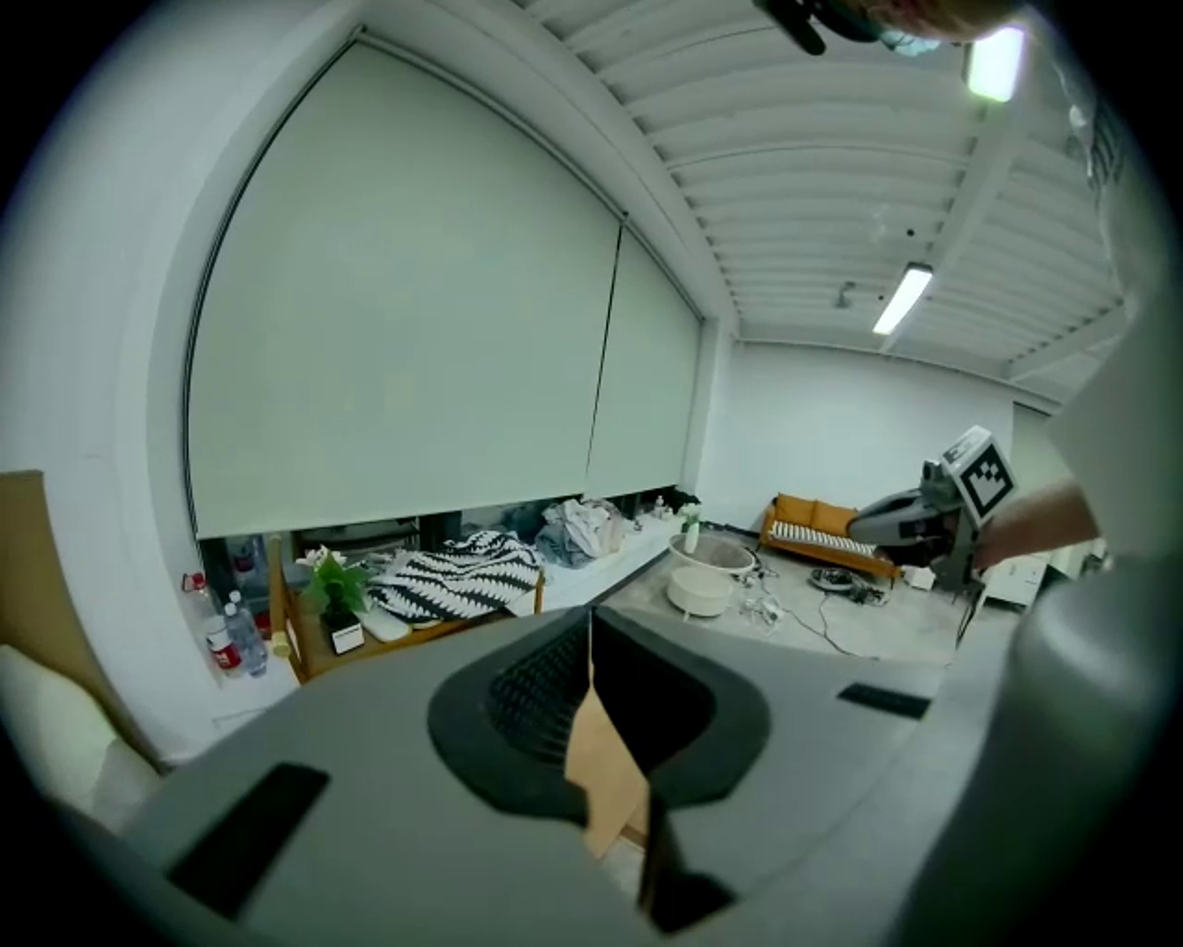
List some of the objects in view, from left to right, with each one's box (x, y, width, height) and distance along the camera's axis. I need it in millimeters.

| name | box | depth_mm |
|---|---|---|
| black and white striped cloth | [366, 531, 174, 92] | 651 |
| gray crumpled cloth | [534, 522, 59, 46] | 1547 |
| white roller blind | [586, 233, 115, 265] | 2116 |
| white round stool | [667, 566, 67, 52] | 1731 |
| white round basket | [669, 533, 87, 44] | 1819 |
| orange wooden sofa | [760, 494, 142, 87] | 2889 |
| black and white striped cloth | [773, 522, 101, 35] | 2841 |

